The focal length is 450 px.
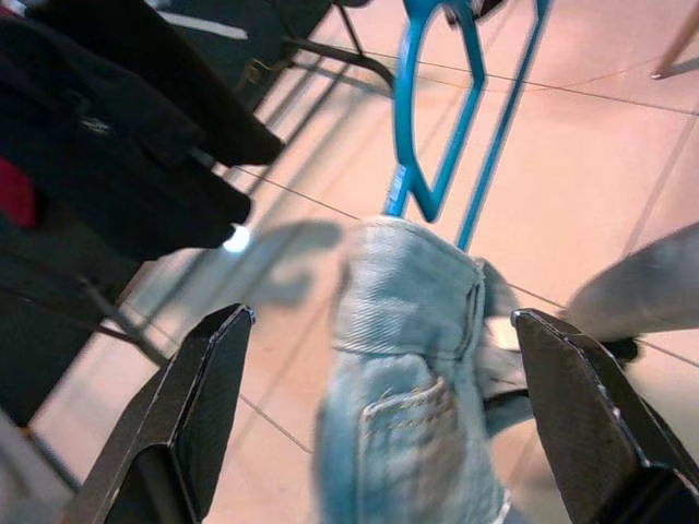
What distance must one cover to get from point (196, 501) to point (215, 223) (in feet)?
2.725

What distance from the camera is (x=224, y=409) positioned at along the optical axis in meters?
0.089

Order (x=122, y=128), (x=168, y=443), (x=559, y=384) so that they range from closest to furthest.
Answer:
(x=168, y=443), (x=559, y=384), (x=122, y=128)

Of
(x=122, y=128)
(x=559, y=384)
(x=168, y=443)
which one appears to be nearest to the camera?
(x=168, y=443)

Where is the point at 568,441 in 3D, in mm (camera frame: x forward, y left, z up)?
(88, -43, -36)

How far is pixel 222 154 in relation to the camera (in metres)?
0.840

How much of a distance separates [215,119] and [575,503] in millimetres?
819

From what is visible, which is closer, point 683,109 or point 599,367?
point 599,367

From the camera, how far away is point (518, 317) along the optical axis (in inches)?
4.50

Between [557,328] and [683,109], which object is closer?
[557,328]

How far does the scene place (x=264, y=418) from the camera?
97.5 cm

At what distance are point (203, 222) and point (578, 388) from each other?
839mm

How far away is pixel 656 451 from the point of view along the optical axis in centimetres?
6.6

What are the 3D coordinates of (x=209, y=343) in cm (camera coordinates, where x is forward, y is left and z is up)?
(8.8, 2.8, -1.6)

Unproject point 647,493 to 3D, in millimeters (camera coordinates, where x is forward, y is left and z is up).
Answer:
(67, -44, -35)

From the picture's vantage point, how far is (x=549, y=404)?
97 millimetres

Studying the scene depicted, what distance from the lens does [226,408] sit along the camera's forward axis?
0.091m

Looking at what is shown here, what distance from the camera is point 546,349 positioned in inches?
3.88

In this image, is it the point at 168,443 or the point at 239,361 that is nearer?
the point at 168,443

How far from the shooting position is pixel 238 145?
0.833m

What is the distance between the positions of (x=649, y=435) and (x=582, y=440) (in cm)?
1.6

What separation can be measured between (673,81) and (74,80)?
1.137 m
